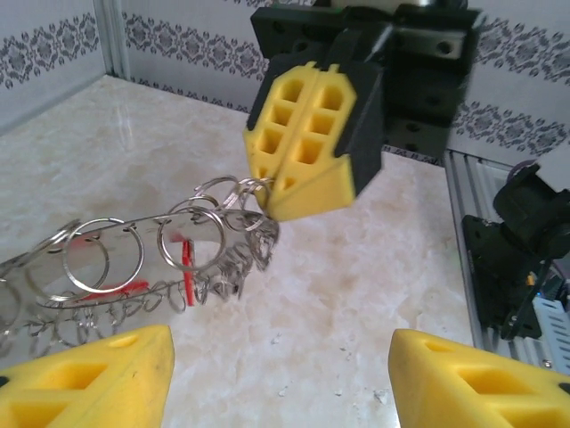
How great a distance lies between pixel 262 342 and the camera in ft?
1.171

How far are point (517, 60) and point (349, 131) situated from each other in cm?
62.8

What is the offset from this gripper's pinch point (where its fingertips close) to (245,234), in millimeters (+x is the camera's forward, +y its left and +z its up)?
(51, 15, 27)

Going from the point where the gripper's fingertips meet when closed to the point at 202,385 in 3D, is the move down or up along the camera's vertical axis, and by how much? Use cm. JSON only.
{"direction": "down", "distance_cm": 12.0}

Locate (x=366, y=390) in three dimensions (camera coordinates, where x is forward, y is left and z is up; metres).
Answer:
(0.337, -0.085, -0.169)

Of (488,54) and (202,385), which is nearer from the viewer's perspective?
(202,385)

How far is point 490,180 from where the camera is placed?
2.129 ft

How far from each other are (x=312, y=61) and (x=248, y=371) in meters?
0.286

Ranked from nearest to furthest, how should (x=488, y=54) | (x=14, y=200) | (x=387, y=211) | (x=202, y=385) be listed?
(x=202, y=385) → (x=14, y=200) → (x=387, y=211) → (x=488, y=54)

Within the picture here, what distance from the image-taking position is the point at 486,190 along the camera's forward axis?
624 millimetres

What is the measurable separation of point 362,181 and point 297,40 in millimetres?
70

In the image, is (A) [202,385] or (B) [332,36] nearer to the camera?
(B) [332,36]

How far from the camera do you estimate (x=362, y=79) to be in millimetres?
136

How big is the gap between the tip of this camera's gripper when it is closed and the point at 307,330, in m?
0.295

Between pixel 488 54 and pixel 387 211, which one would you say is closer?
pixel 387 211

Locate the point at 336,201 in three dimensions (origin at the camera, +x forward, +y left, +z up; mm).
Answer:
(150, -24, 7)

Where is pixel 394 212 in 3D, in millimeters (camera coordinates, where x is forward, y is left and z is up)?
(541, -178, 7)

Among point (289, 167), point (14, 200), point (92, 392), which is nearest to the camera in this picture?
point (92, 392)

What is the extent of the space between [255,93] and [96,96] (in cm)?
31.0

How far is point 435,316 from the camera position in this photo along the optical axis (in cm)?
41.2

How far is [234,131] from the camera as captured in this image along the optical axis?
2.104 feet

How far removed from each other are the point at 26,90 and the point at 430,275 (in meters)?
0.712

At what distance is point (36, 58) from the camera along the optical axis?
1.962ft

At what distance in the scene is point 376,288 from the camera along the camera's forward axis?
0.429m

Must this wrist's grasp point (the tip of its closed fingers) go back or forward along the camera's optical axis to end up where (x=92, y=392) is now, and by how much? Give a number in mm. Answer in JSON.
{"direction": "back", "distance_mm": 33}

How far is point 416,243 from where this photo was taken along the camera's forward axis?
0.498 meters

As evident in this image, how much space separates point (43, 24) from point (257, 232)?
681mm
